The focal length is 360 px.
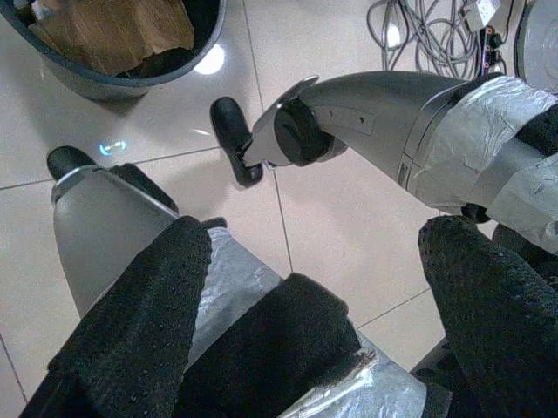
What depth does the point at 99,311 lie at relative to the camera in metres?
0.065

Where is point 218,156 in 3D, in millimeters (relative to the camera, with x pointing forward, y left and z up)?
(676, 121, 98)

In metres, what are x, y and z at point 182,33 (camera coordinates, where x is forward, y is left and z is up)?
(0.497, 0.140, 0.246)

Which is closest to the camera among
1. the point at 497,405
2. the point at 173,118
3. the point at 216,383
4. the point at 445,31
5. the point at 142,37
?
the point at 497,405

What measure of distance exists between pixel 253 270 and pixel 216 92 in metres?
0.571

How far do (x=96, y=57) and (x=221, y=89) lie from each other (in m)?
0.223

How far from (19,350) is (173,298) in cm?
65.6

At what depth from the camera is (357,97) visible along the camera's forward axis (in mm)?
298

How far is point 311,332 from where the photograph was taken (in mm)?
119

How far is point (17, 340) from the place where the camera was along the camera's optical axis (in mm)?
557

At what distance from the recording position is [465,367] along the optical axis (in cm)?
8.0

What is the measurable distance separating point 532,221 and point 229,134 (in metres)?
0.528

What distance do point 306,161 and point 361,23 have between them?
0.541 meters

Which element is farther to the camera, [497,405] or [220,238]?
[220,238]

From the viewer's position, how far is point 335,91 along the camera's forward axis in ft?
1.084

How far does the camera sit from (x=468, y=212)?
227 mm

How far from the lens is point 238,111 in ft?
2.137

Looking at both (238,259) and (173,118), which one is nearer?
(238,259)

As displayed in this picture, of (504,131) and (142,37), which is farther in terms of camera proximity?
(142,37)

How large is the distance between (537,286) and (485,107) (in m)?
0.177

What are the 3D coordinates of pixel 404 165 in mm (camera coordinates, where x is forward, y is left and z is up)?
(262, -90, 32)

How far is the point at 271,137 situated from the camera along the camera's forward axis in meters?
0.449

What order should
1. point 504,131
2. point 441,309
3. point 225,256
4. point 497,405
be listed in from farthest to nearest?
point 504,131 > point 225,256 > point 441,309 > point 497,405
